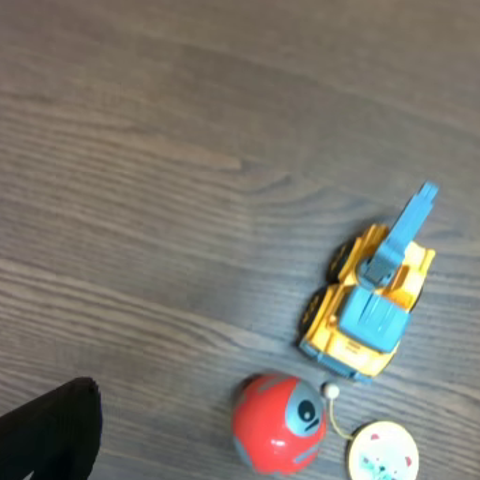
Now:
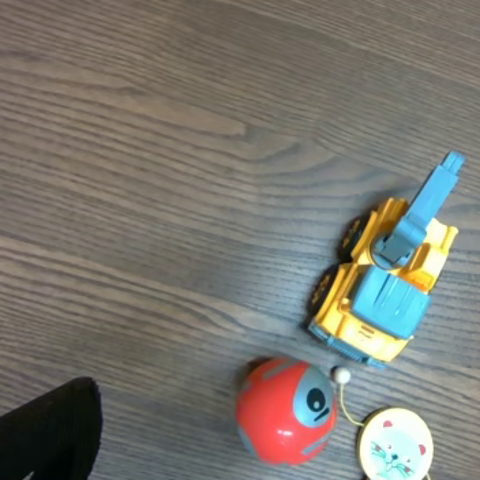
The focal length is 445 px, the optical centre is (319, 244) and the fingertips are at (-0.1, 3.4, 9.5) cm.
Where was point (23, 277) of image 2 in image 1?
[34, 301]
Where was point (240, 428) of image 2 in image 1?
[236, 440]
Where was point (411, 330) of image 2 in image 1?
[394, 344]
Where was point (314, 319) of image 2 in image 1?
[304, 338]
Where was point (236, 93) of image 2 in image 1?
[233, 131]
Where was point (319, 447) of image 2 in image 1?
[311, 456]
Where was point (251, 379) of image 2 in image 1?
[246, 394]
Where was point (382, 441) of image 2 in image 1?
[370, 453]
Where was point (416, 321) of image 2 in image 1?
[398, 336]
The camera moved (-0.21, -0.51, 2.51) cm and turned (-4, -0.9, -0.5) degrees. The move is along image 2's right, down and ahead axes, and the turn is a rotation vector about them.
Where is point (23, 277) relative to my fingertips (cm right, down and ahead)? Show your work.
Match in image 1: (34, 301)
Lens distortion: small
With the camera's turn undone = (34, 301) rotated by (4, 0.9, 0.5) degrees = (45, 267)
Parallax in x = 45 − 23 = 22 px
Pixels from centre = 45 − 319 = -274 px
Depth = (focal length × move right − pixels from centre × move ahead) ÷ parallax = (445 × (-0.21) − (-274) × 2.51) ÷ 22 = (-93.45 − (-687.74)) ÷ 22 = 594.29 ÷ 22 = 27.0 cm
Right of the camera ≈ -18.2 cm
Down from the camera ≈ 2.1 cm
Offset = (right, down, depth) − fingertips = (-18.2, 2.1, 27.0) − (-0.1, 3.4, 9.5) = (-18.1, -1.3, 17.5) cm
Between the fingers? no
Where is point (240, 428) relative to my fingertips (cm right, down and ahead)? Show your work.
Match in image 1: (236, 440)
Lens distortion: small
With the camera's turn undone = (236, 440) rotated by (4, 0.9, 0.5) degrees = (244, 403)
Parallax in y = 403 − 428 = -25 px
Pixels from centre = 403 − 244 = 159 px
Depth = (focal length × move down − pixels from centre × move ahead) ÷ parallax = (445 × (-0.51) − 159 × 2.51) ÷ (-25) = (-226.95 − 399.09) ÷ (-25) = -626.04 ÷ (-25) = 25.0 cm
Right of the camera ≈ -4.5 cm
Down from the camera ≈ 10.5 cm
Offset = (right, down, depth) − fingertips = (-4.5, 10.5, 25.0) − (-0.1, 3.4, 9.5) = (-4.4, 7.1, 15.5) cm
Between the fingers? no
